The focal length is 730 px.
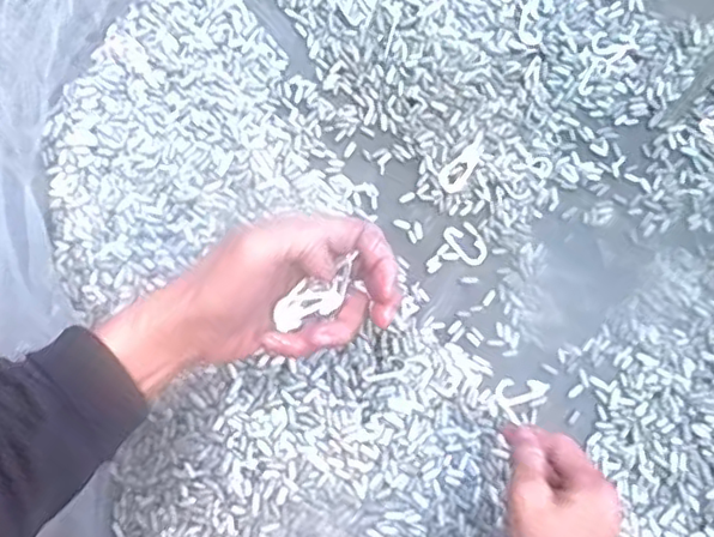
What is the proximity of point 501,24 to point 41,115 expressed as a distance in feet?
1.22

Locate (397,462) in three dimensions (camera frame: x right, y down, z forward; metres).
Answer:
(0.027, 0.132, 0.499)

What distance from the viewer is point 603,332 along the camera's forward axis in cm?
56.2

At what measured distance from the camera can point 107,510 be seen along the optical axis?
51.4 cm

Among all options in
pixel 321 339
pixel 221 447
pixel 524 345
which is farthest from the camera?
pixel 524 345

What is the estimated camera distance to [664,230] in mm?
585

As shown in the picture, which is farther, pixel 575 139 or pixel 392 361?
pixel 575 139

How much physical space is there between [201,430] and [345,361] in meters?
0.11

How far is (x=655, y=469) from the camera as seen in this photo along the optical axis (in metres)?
0.53

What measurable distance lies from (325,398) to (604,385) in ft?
0.70

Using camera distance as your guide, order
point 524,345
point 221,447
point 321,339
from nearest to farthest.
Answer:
point 321,339, point 221,447, point 524,345

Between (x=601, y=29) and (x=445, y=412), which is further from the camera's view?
(x=601, y=29)

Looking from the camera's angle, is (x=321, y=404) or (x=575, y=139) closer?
(x=321, y=404)

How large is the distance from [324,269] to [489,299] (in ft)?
0.76

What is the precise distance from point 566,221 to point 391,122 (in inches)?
6.37

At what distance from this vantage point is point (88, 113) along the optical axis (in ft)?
1.91

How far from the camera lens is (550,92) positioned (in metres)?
0.59

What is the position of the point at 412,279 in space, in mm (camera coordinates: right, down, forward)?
(43, 9, 569)

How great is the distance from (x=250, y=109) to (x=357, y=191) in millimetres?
108

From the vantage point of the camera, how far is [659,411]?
0.55 meters

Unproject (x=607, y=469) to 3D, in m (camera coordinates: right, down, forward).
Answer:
(0.183, 0.147, 0.534)

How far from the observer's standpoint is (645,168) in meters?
0.60

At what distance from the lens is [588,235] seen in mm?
585
